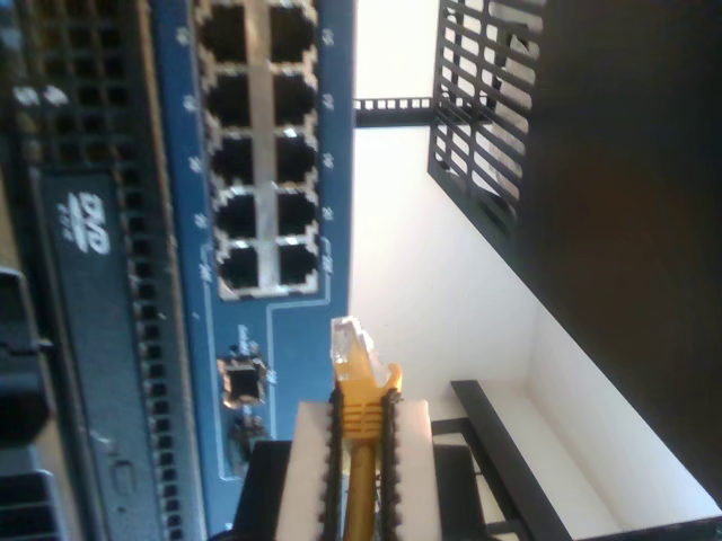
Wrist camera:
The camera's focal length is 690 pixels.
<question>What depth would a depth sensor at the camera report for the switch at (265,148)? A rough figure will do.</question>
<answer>roughly 16 centimetres</answer>
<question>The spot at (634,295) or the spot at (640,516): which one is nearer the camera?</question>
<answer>the spot at (634,295)</answer>
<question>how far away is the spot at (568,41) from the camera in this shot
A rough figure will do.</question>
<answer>roughly 37 centimetres</answer>
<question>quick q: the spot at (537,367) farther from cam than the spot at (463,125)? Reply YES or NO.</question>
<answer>YES</answer>
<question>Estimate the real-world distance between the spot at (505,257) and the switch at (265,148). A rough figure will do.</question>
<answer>roughly 34 centimetres</answer>
